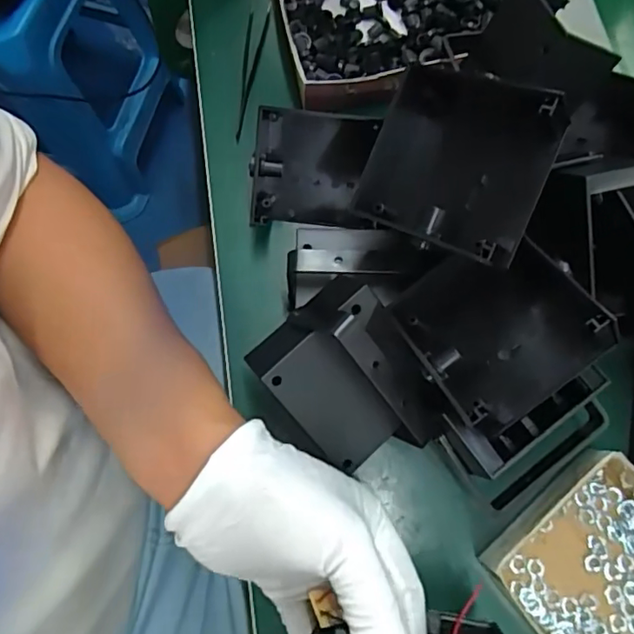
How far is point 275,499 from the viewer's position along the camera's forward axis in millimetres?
256

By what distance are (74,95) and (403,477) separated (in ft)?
2.566

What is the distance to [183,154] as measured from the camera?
114.9 cm

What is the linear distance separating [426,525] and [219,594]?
9.14 inches

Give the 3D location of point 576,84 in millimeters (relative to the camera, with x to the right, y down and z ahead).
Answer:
(155, -140, 315)

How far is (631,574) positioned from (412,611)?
0.161 meters

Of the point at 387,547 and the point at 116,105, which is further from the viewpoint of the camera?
the point at 116,105

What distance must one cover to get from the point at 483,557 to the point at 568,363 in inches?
5.52

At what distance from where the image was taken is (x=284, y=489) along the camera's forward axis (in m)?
0.261

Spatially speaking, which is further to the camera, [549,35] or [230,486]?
[549,35]

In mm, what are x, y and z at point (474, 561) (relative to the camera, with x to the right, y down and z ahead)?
(96, 147, 360)

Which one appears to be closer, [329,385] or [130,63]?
[329,385]

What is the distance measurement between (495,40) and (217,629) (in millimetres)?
510

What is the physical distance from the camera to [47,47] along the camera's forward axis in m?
0.788

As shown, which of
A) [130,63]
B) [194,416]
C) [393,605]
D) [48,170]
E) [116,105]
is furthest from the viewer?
[130,63]

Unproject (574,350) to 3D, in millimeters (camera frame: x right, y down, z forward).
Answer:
(135, 16, 295)

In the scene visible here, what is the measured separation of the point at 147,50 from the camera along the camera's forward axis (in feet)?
3.388

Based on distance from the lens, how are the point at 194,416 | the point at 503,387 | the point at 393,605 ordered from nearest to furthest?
the point at 393,605, the point at 194,416, the point at 503,387

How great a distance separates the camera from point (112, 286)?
0.330 metres

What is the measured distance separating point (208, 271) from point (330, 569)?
1.247 feet

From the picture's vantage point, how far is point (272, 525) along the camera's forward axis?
258 millimetres

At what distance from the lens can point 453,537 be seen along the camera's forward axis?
0.365m

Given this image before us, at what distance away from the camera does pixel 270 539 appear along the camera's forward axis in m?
0.259
